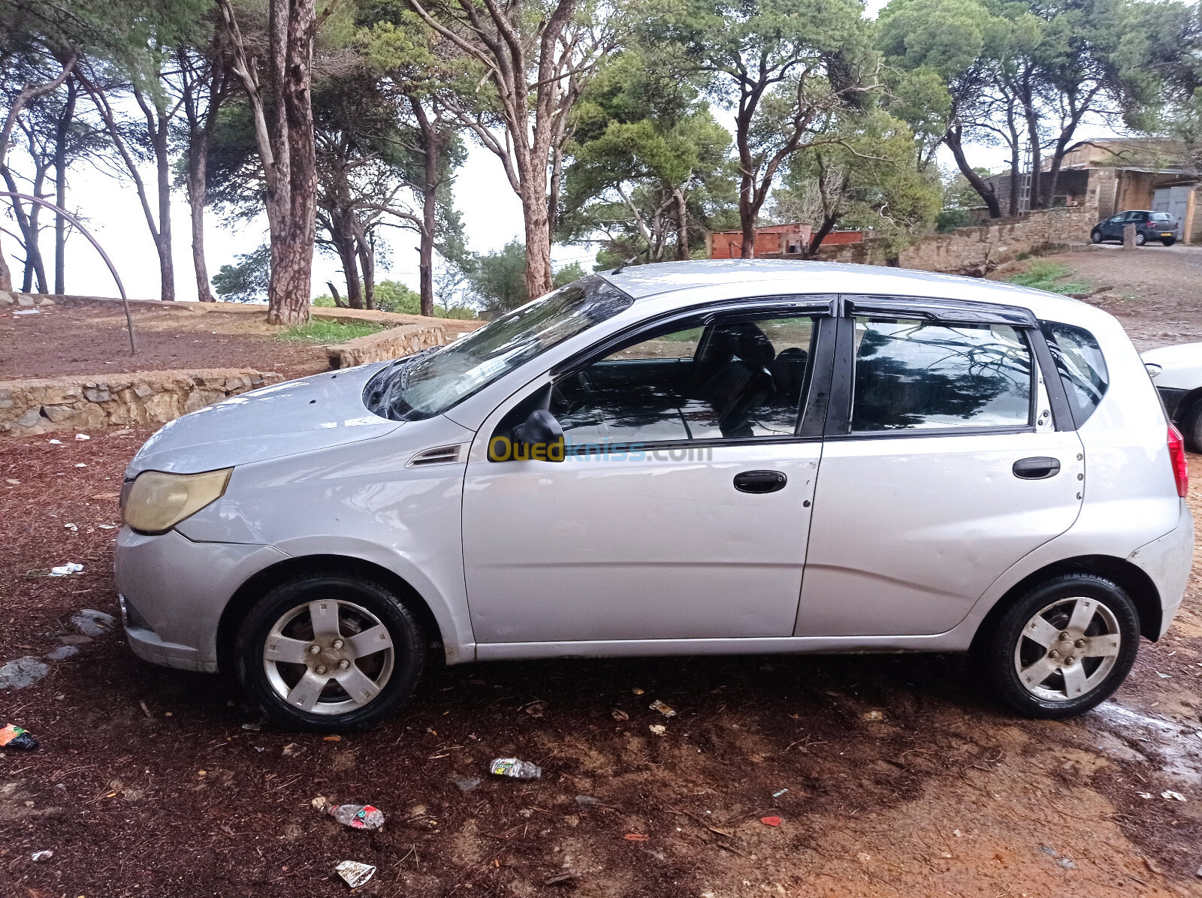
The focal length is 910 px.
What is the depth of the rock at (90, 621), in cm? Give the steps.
Edges: (71, 617), (112, 629)
Physical span ≈ 19.3 cm
Apparent span = √((112 - 71)² + (629 - 617)²) = 43 px
Distance = focal length · physical span / apparent span = 910 · 19.3 / 43 = 408.4 cm
